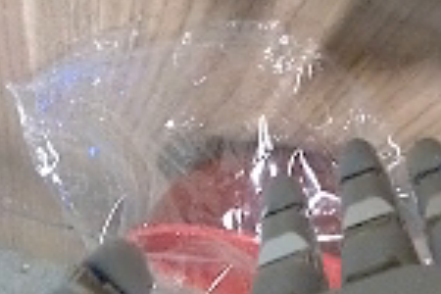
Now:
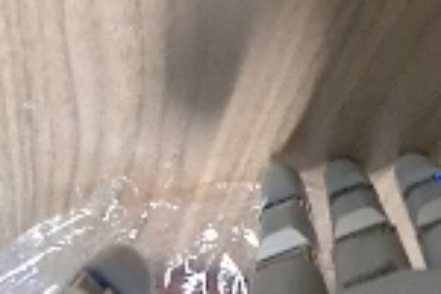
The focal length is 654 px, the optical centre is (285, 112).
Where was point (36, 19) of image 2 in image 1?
out of view
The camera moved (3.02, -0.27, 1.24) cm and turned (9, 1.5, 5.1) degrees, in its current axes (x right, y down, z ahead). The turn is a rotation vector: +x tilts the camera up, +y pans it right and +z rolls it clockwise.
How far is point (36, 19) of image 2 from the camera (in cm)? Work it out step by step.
Match in image 1: out of view, so can't triangulate
Depth by eye: about 18.1 cm
